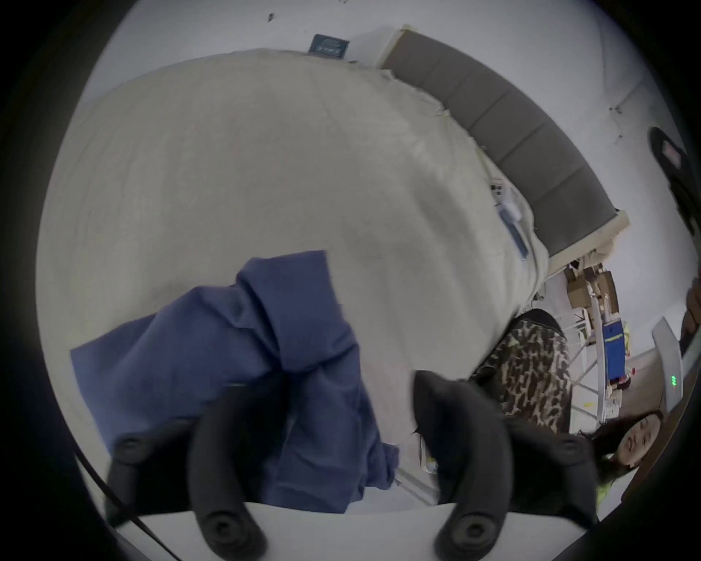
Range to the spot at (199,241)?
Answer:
~147mm
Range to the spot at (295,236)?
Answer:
~187mm
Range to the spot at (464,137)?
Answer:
~479mm
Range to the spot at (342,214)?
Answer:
~216mm
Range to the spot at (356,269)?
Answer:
~202mm
